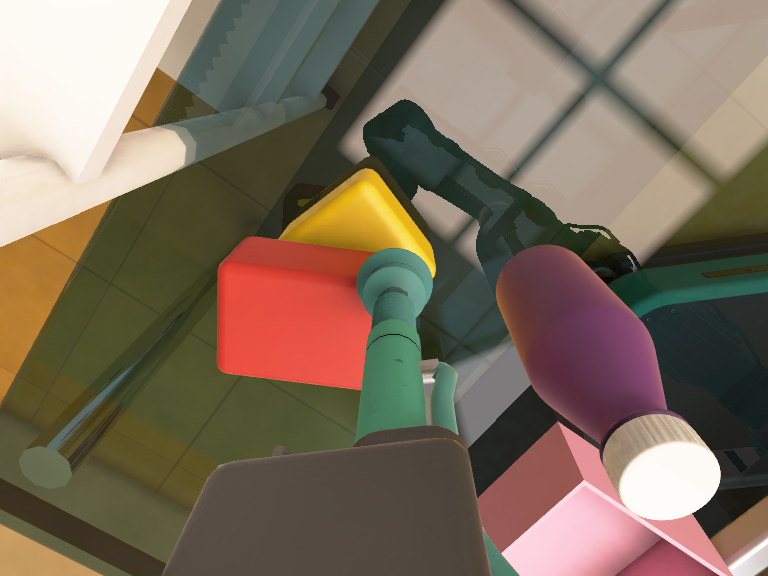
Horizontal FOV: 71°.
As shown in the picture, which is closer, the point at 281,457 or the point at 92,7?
the point at 281,457

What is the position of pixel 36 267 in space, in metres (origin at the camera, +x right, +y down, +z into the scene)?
(-0.734, -0.043, 1.134)

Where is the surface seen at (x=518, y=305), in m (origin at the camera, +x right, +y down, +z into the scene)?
(0.073, 0.009, 0.291)

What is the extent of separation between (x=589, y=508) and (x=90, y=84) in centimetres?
41.9

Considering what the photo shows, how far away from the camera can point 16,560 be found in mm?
1047

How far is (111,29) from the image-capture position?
0.628ft

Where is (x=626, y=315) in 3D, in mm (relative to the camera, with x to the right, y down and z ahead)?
(110, 13, 244)

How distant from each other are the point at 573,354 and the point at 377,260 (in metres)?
0.094

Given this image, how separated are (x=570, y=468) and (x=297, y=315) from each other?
0.702ft

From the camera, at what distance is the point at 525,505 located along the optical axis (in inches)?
14.27

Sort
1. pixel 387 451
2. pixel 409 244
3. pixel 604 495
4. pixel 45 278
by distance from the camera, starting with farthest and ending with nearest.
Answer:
pixel 45 278 > pixel 604 495 > pixel 409 244 > pixel 387 451

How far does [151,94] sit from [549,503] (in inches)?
38.69

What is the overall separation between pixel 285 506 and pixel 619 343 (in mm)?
204

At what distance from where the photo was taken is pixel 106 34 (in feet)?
0.630

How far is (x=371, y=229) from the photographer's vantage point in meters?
0.286

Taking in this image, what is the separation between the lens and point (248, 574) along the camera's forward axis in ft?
0.160

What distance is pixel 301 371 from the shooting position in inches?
10.31

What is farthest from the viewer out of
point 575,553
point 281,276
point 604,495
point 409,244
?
point 575,553

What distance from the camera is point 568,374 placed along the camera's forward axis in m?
0.230

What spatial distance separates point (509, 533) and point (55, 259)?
111.2 centimetres

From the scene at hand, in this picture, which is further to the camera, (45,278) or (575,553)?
(45,278)

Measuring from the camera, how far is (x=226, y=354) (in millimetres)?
260

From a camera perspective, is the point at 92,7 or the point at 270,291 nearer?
the point at 92,7
